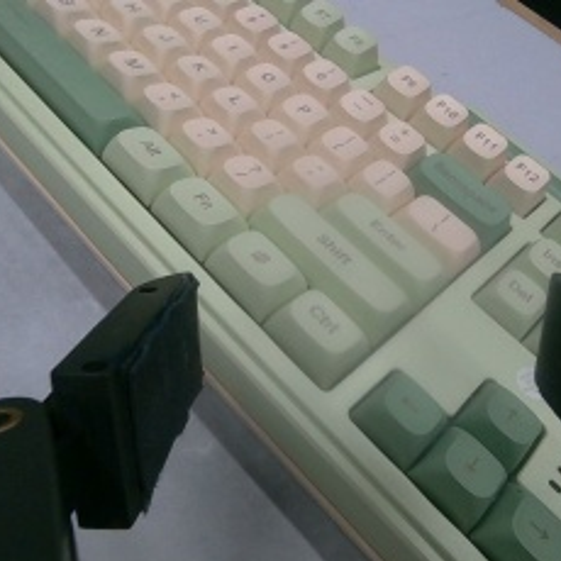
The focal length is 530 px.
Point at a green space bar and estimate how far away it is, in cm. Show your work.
Pixel: (23, 37)
Endpoints: (27, 82), (65, 44)
Size in pixels = sqrt((65 - 27)^2 + (82 - 44)^2) = 54 px
Actual size ≈ 1.7 cm
Depth = focal length * actual size / size in pixels = 530 * 1.7 / 54 = 16.7 cm
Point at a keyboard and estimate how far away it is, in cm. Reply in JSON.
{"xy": [262, 162], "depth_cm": 16.4}
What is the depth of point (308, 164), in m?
0.164
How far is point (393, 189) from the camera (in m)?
0.169
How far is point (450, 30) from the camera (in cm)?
34.3
